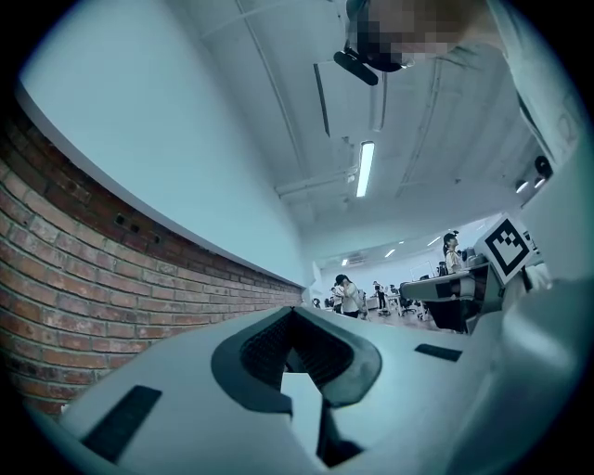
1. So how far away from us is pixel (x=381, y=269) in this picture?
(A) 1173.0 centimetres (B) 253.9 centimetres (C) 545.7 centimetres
C
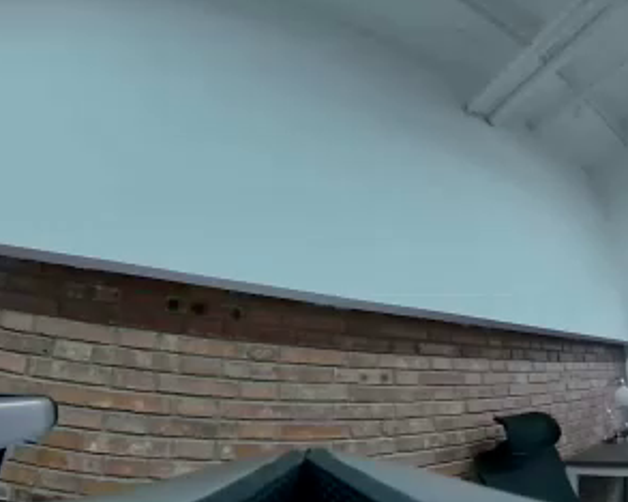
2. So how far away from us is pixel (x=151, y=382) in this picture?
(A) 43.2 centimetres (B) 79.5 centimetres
B
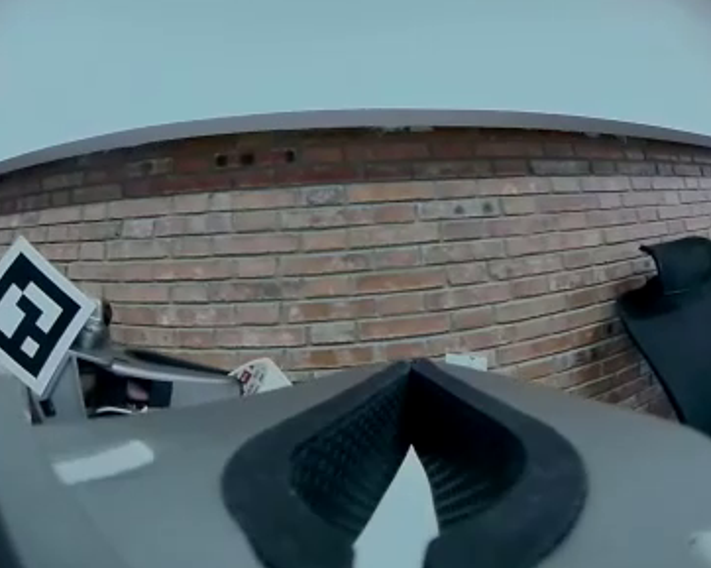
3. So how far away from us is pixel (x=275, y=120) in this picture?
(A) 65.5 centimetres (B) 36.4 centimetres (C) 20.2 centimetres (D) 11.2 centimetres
A
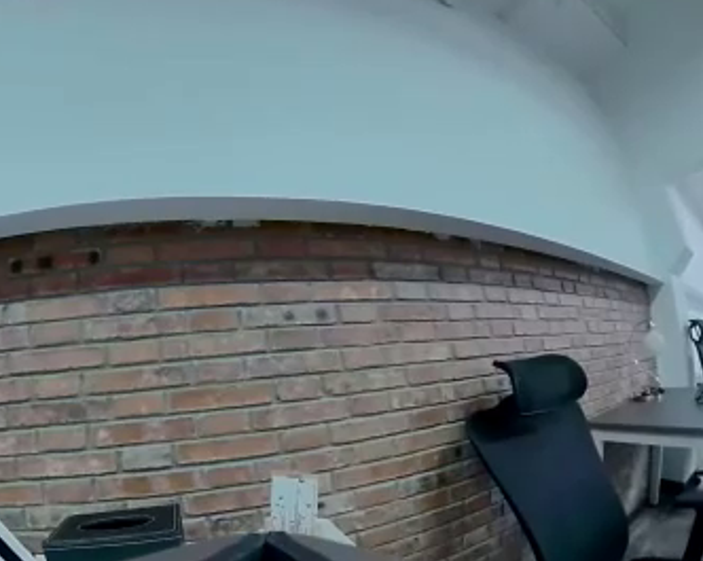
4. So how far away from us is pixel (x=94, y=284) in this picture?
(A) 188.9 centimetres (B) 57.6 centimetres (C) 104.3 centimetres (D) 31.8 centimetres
B
